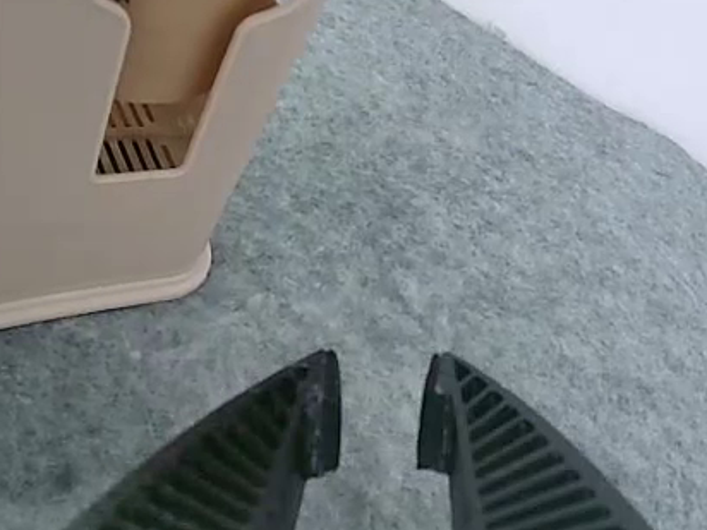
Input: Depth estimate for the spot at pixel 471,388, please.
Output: Approx. 12.4 cm
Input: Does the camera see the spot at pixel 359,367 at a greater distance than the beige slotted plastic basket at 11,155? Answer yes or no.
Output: Yes
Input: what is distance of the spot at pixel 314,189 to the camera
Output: Approx. 27.6 cm
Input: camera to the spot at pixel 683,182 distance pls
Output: Approx. 38.3 cm
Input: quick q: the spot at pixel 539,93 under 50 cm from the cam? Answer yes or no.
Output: Yes
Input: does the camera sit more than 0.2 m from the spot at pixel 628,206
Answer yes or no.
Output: Yes
